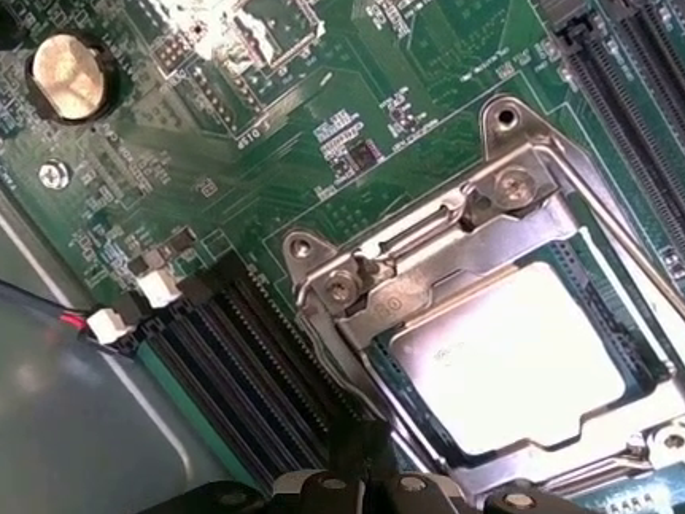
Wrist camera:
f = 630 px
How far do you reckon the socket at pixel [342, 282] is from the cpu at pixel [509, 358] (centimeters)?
about 4.3 cm
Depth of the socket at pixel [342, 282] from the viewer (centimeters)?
about 15.2 cm
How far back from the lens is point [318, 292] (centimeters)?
about 15.4 cm
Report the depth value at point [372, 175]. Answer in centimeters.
about 14.6 cm
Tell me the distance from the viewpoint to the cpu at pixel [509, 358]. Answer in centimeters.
about 14.5 cm
